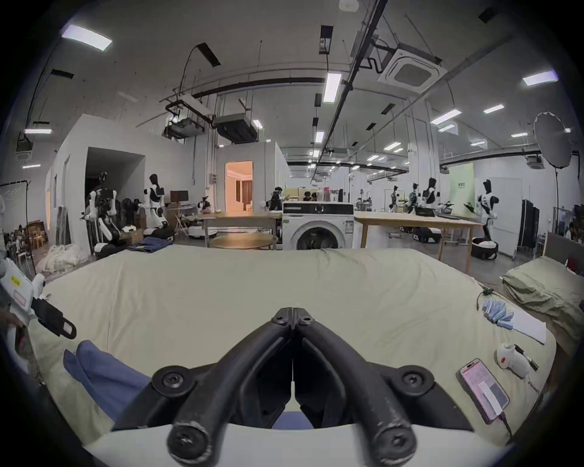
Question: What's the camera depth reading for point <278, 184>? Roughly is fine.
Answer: 6.6 m

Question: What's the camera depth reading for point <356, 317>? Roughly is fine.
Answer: 0.4 m

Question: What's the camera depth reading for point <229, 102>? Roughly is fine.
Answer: 5.5 m

